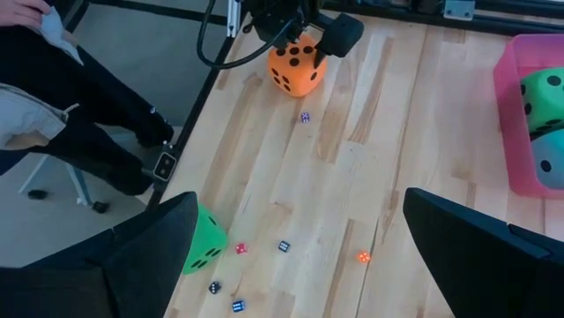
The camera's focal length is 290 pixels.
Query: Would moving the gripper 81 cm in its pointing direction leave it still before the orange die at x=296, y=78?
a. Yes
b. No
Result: b.
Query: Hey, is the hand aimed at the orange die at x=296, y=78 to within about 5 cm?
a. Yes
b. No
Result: a.
